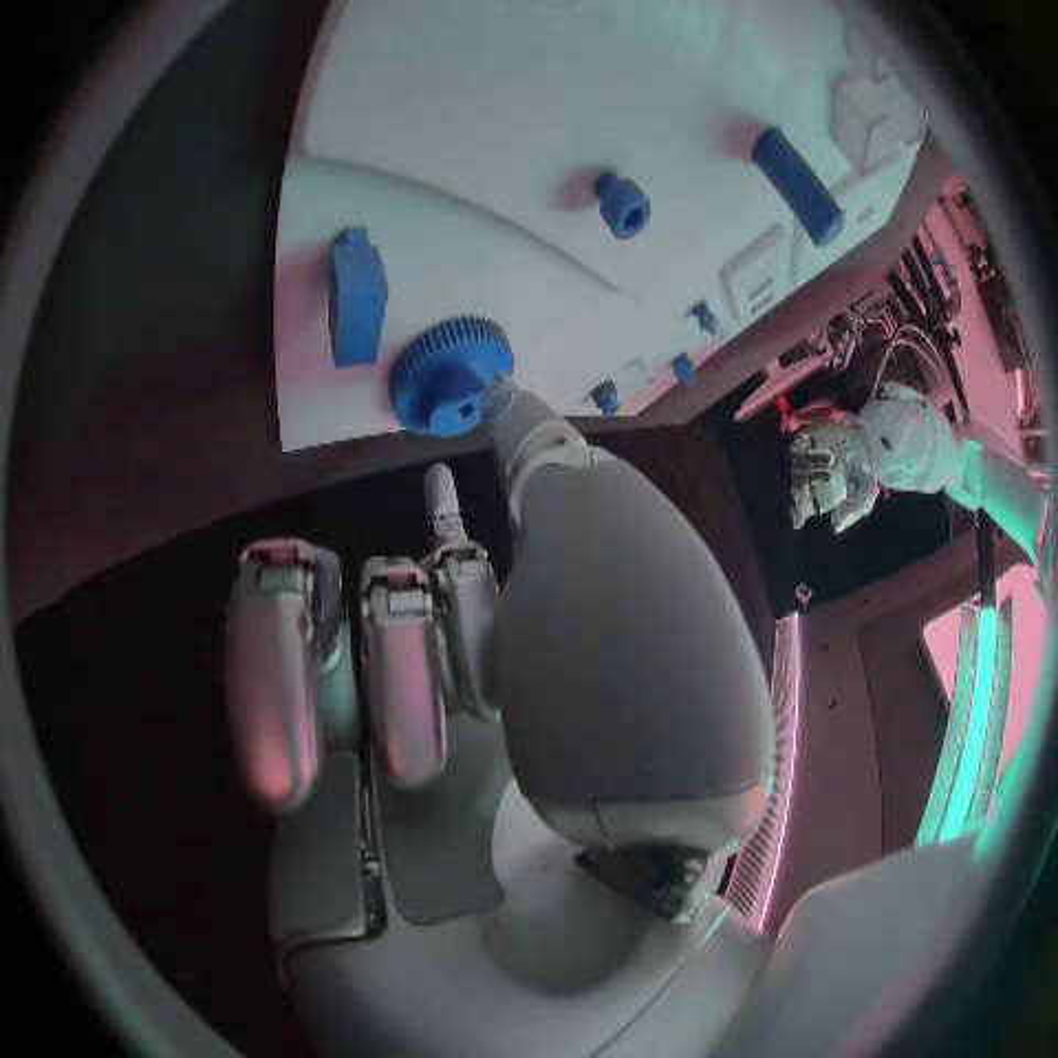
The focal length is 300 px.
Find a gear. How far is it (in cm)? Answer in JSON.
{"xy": [452, 375], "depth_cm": 11.4}
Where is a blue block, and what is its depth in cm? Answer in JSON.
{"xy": [353, 294], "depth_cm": 5.1}
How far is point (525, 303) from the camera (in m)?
0.115
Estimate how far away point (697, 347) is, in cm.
24.7
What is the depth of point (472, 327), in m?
0.108
